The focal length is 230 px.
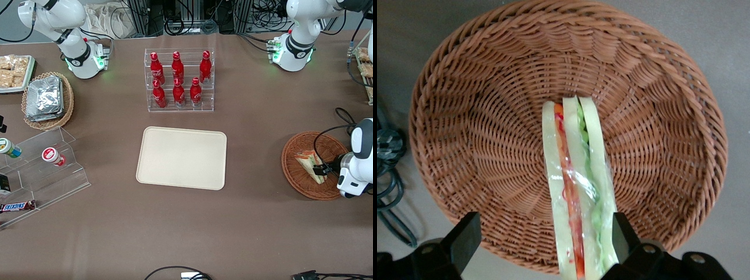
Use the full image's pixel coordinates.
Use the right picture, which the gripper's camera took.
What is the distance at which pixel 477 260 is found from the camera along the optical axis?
38.3cm

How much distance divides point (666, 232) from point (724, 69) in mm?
165

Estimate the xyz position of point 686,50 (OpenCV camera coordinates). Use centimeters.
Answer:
(10.7, -8.2, 19.8)

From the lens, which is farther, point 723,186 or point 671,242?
point 723,186

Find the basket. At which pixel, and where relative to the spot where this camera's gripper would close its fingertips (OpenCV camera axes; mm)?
[482, 116], offset (-77, -80, 79)

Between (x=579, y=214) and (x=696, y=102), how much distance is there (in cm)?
11.9

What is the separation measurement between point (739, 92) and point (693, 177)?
0.090 metres

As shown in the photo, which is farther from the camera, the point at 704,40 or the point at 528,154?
the point at 528,154

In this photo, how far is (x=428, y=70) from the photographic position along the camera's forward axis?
0.185 metres

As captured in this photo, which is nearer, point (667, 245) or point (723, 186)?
point (667, 245)

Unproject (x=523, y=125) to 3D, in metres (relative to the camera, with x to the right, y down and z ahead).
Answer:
(-0.044, -0.018, 0.237)

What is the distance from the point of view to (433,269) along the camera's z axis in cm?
8.8

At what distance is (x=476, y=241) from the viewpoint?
142 mm

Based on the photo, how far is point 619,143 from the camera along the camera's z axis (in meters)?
0.228

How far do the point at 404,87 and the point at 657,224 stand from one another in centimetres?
31.9

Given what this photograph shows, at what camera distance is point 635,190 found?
0.833 ft

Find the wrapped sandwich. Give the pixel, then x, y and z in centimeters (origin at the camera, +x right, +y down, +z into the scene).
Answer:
(575, 186), at (0.8, 3.4, 17.7)

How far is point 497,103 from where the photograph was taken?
23.2cm

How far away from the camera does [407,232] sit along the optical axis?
35.8cm
